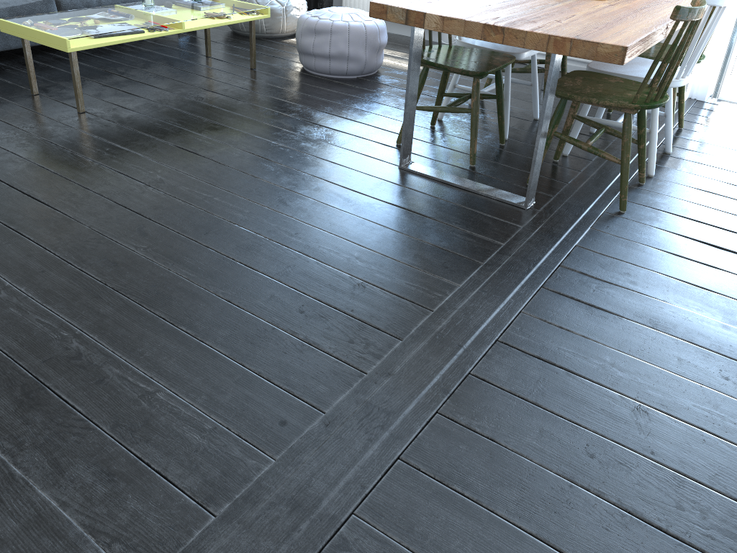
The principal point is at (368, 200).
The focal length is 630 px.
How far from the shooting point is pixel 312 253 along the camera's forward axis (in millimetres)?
2160

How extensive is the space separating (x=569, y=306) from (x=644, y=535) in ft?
2.57

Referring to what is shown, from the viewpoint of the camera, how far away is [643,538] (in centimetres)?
127

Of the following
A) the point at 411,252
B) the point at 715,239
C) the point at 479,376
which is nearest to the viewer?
the point at 479,376

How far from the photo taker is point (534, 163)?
2.47m

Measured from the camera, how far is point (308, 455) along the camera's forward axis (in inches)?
55.1

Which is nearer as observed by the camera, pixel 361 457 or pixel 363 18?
pixel 361 457

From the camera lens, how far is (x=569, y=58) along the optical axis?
454 centimetres

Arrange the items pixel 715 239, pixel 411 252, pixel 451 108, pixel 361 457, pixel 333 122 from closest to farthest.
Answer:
pixel 361 457, pixel 411 252, pixel 715 239, pixel 451 108, pixel 333 122

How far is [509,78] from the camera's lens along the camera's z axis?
3.18 meters

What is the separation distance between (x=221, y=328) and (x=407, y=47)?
12.1 ft

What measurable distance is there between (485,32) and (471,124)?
25.0 inches

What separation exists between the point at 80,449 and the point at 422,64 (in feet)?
7.03

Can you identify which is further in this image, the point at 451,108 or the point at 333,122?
the point at 333,122

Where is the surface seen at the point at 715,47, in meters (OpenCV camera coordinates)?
(2.19, -0.97, 3.99)

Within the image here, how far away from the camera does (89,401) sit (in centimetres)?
150

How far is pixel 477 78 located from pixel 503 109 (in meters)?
0.35

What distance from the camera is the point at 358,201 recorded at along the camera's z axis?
8.34 feet

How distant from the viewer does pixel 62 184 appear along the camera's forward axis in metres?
2.51

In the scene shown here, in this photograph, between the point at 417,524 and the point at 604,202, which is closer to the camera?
the point at 417,524

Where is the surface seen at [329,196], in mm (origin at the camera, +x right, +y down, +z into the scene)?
(-159, -19, 2565)

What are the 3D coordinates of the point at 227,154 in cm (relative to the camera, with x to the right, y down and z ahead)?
(-64, -21, 287)

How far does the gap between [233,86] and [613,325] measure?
2697 millimetres
